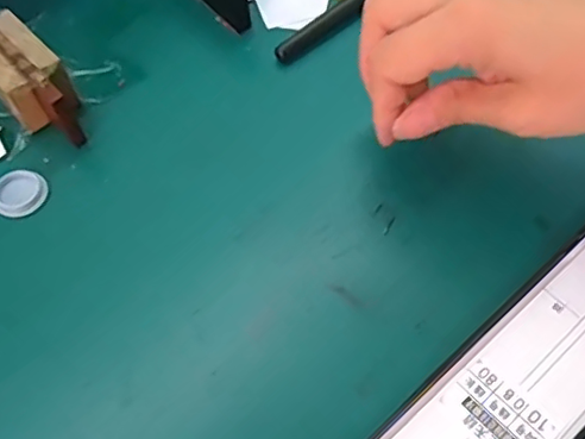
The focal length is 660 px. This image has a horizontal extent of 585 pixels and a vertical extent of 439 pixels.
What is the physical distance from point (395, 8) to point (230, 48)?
0.380 ft

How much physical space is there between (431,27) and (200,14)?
0.17 meters

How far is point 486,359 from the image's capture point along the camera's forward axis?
0.25 meters

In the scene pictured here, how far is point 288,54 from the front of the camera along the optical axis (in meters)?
0.35

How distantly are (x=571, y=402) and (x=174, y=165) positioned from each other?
8.17 inches

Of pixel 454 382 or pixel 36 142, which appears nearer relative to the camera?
pixel 454 382

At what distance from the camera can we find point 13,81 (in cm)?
31.8

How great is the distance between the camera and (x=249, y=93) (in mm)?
349

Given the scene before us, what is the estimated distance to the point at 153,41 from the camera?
0.37m

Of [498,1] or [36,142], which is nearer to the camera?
[498,1]

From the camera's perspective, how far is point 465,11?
24.5 centimetres

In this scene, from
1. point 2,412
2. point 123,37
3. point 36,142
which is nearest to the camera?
point 2,412

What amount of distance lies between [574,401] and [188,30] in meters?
0.27

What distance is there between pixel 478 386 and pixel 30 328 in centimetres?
18.7

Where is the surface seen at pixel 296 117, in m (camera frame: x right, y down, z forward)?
(0.003, -0.051, 0.338)

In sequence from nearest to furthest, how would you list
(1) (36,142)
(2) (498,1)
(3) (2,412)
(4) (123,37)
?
1. (2) (498,1)
2. (3) (2,412)
3. (1) (36,142)
4. (4) (123,37)

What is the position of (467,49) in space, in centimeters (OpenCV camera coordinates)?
(6.6, -6.3, 24.7)

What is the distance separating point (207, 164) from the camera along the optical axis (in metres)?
0.33

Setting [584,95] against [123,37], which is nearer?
[584,95]

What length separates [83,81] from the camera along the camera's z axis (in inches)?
14.01

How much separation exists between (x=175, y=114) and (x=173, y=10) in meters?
0.07

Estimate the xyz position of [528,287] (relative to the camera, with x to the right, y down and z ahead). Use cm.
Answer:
(10.0, 2.9, 27.2)

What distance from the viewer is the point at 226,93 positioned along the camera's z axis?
350 mm
